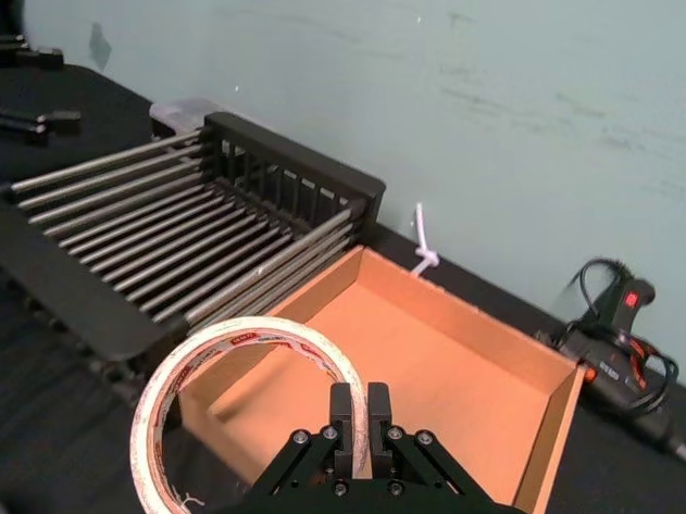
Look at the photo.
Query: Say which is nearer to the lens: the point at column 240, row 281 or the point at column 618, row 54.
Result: The point at column 240, row 281
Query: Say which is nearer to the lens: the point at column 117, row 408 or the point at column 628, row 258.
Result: The point at column 117, row 408
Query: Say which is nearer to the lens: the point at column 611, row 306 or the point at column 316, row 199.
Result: The point at column 611, row 306
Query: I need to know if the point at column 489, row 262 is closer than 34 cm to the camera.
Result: No
